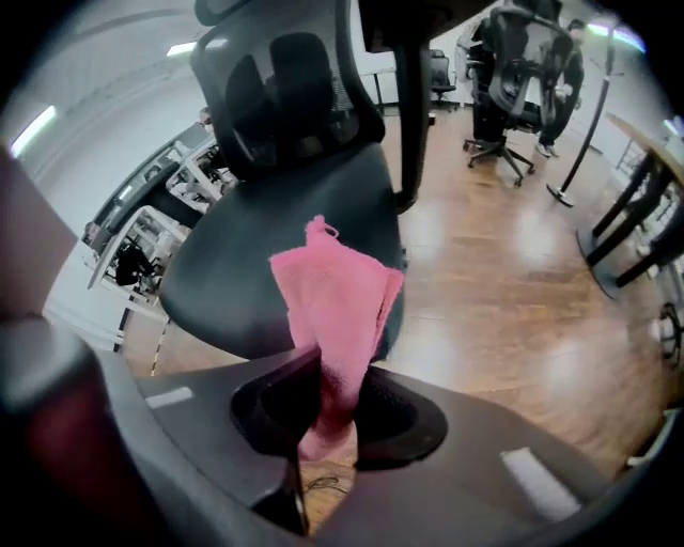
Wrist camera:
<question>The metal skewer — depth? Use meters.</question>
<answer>I don't see any metal skewer in this image.</answer>
<question>What's the distance from my viewpoint to pixel x=478, y=272? Use meters.</question>
<answer>0.564 meters</answer>
<question>Point to any seat.</question>
<answer>x=257, y=267</answer>
